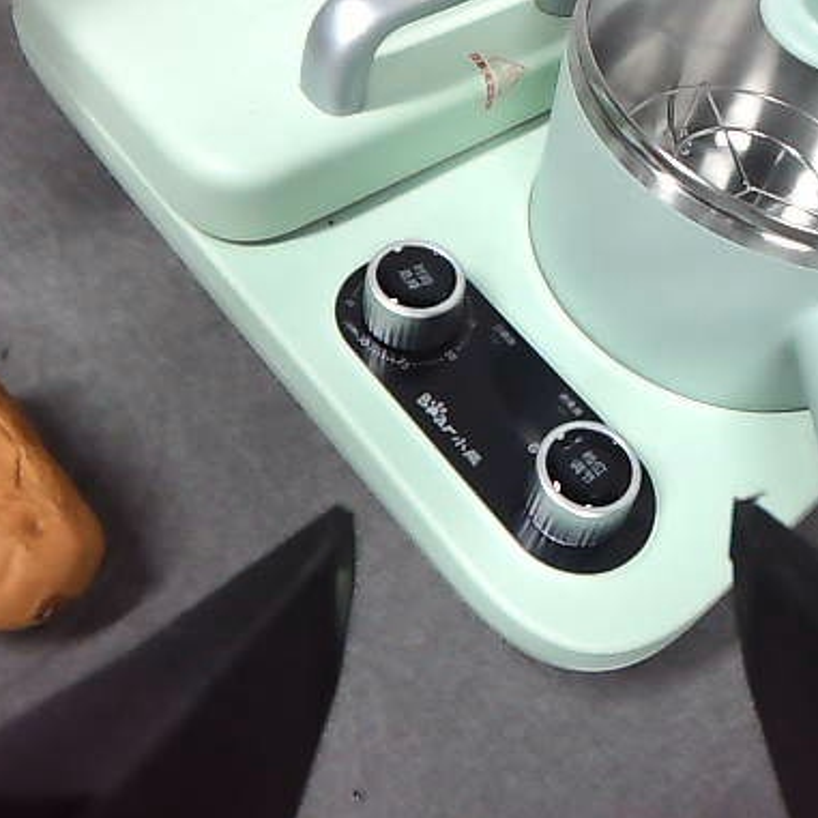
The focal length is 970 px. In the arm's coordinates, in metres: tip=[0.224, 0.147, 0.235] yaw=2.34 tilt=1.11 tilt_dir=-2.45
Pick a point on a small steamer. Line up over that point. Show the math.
Small steamer: pixel (698, 278)
Going straight down, the gripper lands: below the image
Gap right in the image ≈ 0.061 m
Gap up in the image ≈ 0.140 m
Image right, in the arm's axes = (cos(yaw), sin(yaw)) = (cos(2.34), sin(2.34)) = (-0.696, 0.718)
Image up, in the arm's axes = (-sin(yaw), cos(yaw)) = (-0.718, -0.696)
Move = gap right * image right + gap up * image up = 0.061 * (-0.696, 0.718) + 0.140 * (-0.718, -0.696) = (-0.143, -0.054) m
Goal = tip + move = (0.224, 0.147) + (-0.143, -0.054) = (0.081, 0.093) m
Distance to move = sqrt((-0.143)^2 + (-0.054)^2) = 0.153 m
Lined up before moving (within 0.02 m)? 0.153 >= 0.02, so no
